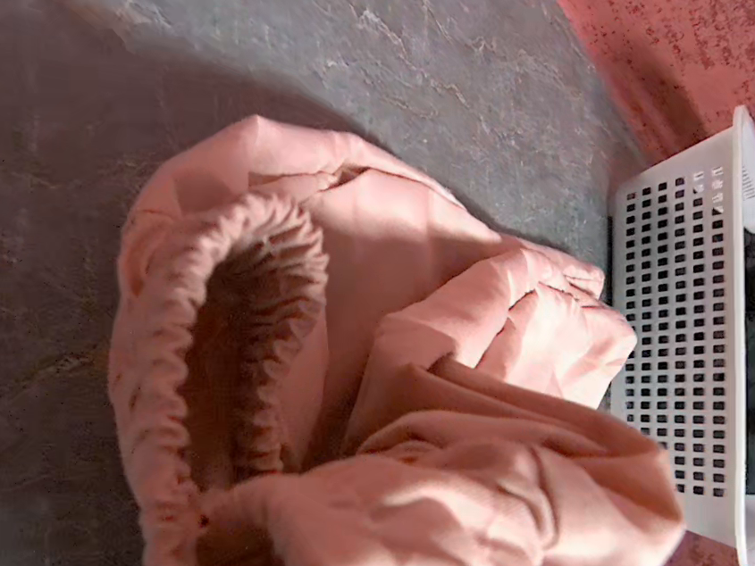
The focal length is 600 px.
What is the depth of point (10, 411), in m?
0.169
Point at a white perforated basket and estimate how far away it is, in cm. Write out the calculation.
Position in the image: (688, 209)
Edges: (693, 147), (696, 532)
Size in pixels = √((696 − 693)² + (532 − 147)²) = 385 px
True size ≈ 29.9 cm
Distance = focal length × true size / size in pixels = 600 × 29.9 / 385 = 46.6 cm
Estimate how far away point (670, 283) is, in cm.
50.8
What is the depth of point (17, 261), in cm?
17.1
